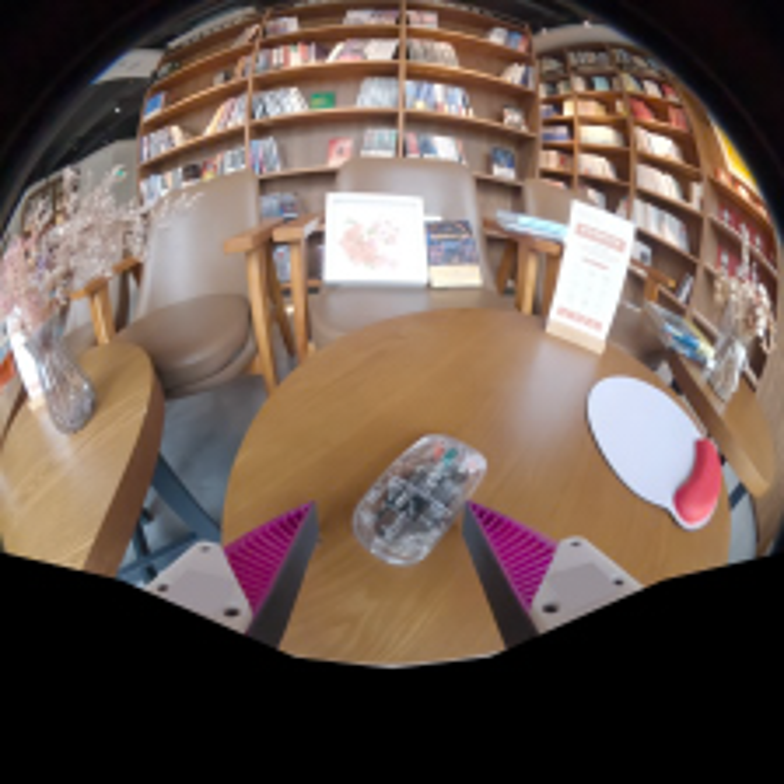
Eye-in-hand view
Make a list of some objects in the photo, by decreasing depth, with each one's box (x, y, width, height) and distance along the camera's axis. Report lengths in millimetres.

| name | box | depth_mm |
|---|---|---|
| book | [490, 147, 24, 31] | 1483 |
| book | [326, 136, 28, 32] | 1476 |
| brown leather chair | [522, 178, 154, 190] | 840 |
| book | [424, 220, 59, 67] | 836 |
| brown leather chair | [273, 158, 241, 202] | 832 |
| white framed picture | [322, 192, 105, 95] | 813 |
| brown leather chair | [88, 172, 206, 227] | 789 |
| white menu sign | [546, 203, 91, 151] | 334 |

